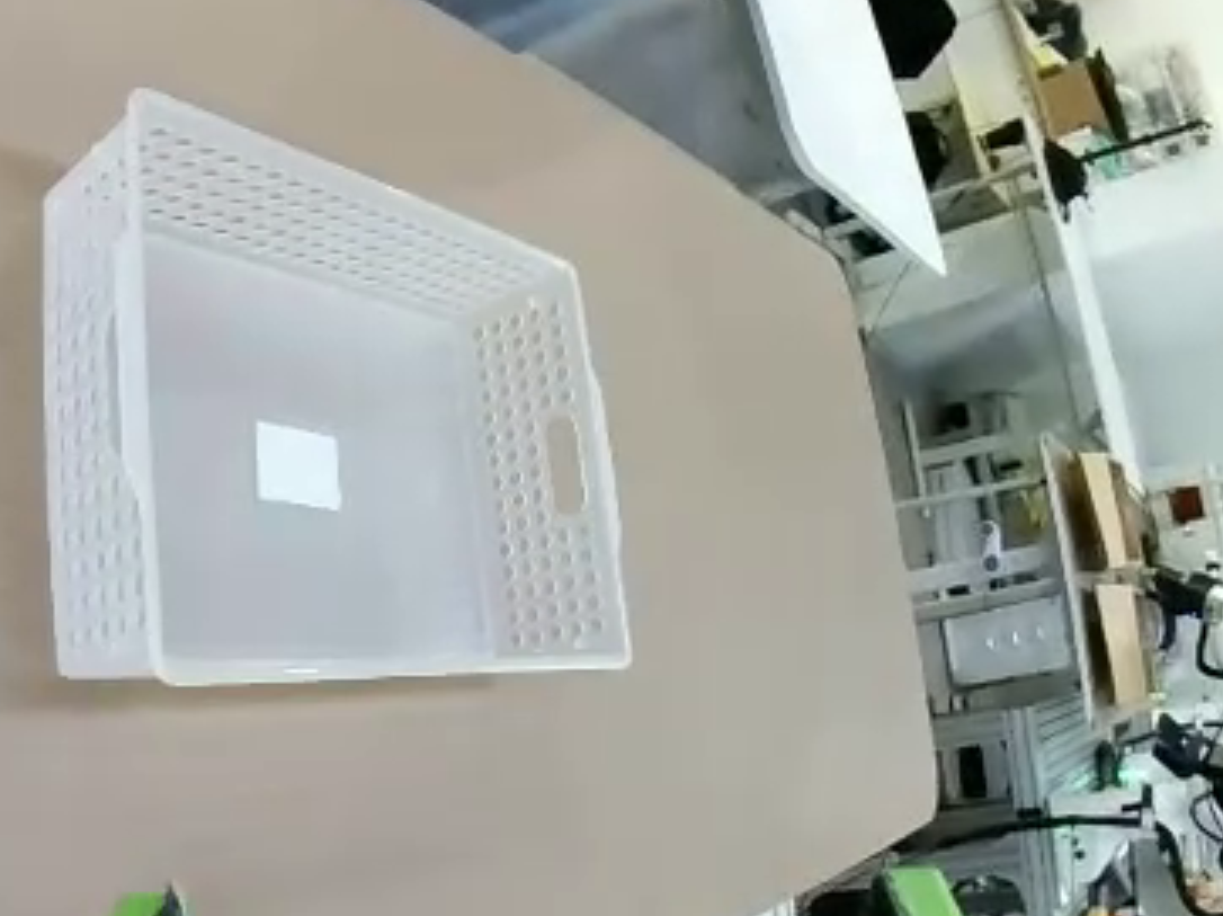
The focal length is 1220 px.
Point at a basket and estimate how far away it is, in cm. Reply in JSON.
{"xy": [332, 461], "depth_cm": 56.0}
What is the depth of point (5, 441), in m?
0.42
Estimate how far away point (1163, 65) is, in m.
3.85
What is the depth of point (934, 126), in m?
3.90
